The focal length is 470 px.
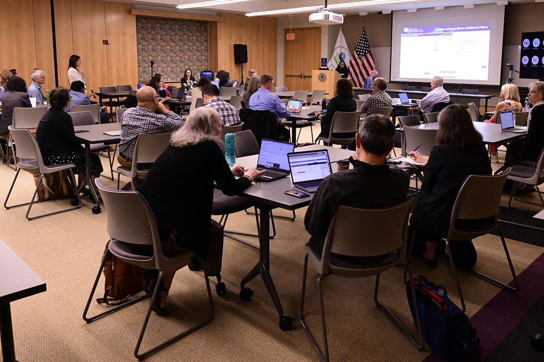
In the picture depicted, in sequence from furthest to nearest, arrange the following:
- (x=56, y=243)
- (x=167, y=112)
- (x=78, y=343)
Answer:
1. (x=167, y=112)
2. (x=56, y=243)
3. (x=78, y=343)

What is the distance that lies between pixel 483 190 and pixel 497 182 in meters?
0.11

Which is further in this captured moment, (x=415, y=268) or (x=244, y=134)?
(x=244, y=134)

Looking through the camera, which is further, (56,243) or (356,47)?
(356,47)

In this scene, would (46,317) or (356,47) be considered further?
(356,47)

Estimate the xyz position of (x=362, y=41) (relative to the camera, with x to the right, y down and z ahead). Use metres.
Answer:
(2.73, -4.20, 13.86)

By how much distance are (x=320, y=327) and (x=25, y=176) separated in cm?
519

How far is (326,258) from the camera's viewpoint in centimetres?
243

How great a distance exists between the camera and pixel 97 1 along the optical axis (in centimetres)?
1206

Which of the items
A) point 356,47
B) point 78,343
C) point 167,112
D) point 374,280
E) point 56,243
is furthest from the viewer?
point 356,47

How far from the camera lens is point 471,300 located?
3.08m

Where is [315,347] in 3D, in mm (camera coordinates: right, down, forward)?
(234, 900, 2548)

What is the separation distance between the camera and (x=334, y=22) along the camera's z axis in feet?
30.4

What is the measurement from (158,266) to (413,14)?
12072 millimetres

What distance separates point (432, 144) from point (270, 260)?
92.4 inches

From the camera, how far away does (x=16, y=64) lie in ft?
36.6

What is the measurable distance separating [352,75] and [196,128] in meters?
12.4

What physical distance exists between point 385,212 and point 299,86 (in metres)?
14.2

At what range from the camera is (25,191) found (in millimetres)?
5628

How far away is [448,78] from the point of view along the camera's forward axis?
12.2 m

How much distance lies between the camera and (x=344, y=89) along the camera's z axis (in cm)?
659

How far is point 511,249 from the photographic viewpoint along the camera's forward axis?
153 inches

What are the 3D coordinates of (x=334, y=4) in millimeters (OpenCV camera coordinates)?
(1684, -4798, 12524)
